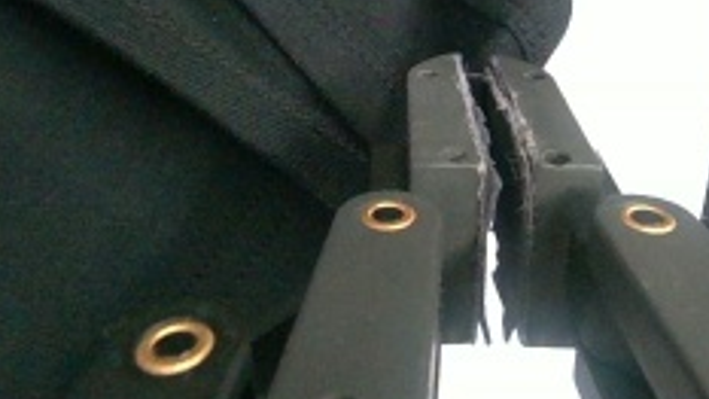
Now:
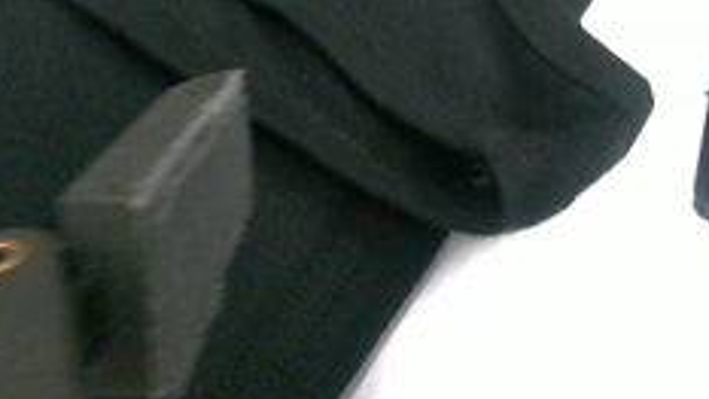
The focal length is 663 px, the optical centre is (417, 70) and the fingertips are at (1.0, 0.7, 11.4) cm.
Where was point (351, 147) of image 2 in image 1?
[266, 96]
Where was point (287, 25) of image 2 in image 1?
out of view
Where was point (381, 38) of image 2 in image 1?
out of view
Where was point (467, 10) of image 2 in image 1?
out of view
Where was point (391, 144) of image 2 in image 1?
[303, 89]
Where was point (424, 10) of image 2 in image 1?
out of view
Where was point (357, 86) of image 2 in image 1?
[266, 27]
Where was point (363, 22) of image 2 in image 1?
out of view
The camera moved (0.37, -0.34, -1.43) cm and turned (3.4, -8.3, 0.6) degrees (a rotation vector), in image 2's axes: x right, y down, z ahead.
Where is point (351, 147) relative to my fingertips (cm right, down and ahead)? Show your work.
Same point in image 1: (266, 96)
Lens distortion: small, but the parallax is too slight for a reliable depth
Estimated depth ≈ 14.2 cm
Right of the camera = (x - centre x) · depth / focal length = (351 - 417) · 14.2 / 663 = -1.4 cm
Down from the camera = (y - centre y) · depth / focal length = (147 - 70) · 14.2 / 663 = 1.6 cm
From the fingertips = (right, down, depth) - fingertips = (-1.4, 1.6, 14.2) - (1.0, 0.7, 11.4) = (-2.4, 0.9, 2.8) cm
Would closing now pinch that exact spot? no
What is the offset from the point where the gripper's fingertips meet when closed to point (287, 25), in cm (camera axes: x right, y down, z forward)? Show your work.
Same point in image 1: out of view, so can't triangulate
Estimated depth ≈ 15.4 cm
Right of the camera = (x - centre x) · depth / focal length = (287 - 417) · 15.4 / 663 = -3.0 cm
Down from the camera = (y - centre y) · depth / focal length = (25 - 70) · 15.4 / 663 = -1.0 cm
From the fingertips = (right, down, depth) - fingertips = (-3.0, -1.0, 15.4) - (1.0, 0.7, 11.4) = (-4.0, -1.7, 4.0) cm
Would closing now pinch that exact spot? no
